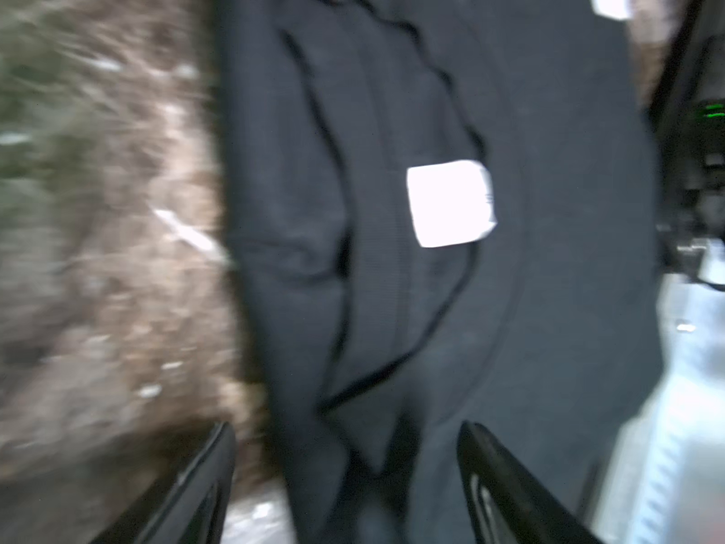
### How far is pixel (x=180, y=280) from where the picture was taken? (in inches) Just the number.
3.5

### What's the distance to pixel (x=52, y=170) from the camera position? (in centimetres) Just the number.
7.5

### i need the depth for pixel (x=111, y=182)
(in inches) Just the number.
3.2

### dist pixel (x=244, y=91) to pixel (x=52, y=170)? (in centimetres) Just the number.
5.6

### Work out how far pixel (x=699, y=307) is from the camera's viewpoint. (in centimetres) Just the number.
24.8

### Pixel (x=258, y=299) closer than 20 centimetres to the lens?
yep

